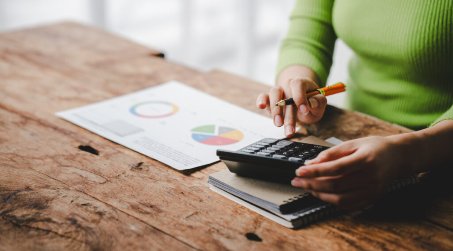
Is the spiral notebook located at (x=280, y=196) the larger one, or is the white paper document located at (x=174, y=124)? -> the white paper document
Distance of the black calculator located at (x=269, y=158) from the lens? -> ~0.664 m
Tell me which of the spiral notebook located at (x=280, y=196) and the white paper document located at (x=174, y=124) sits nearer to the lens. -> the spiral notebook
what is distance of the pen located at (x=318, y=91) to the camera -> ~0.837 m
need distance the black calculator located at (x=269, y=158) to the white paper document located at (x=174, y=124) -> ~0.225 m
